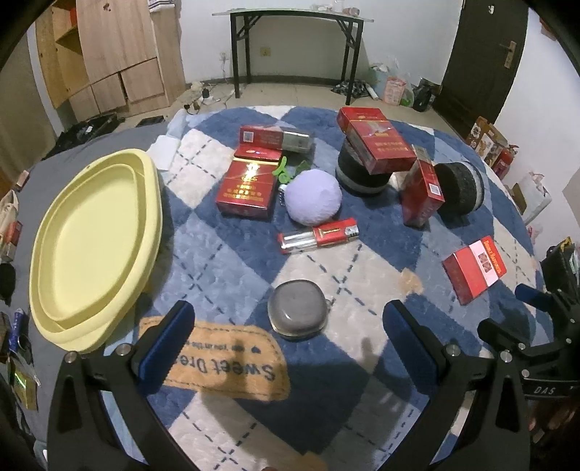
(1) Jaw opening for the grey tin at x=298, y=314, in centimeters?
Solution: approximately 4.5 centimeters
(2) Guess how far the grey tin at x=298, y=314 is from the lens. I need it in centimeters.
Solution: approximately 15.4 centimeters
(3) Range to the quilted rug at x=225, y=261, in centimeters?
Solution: approximately 19.9 centimeters
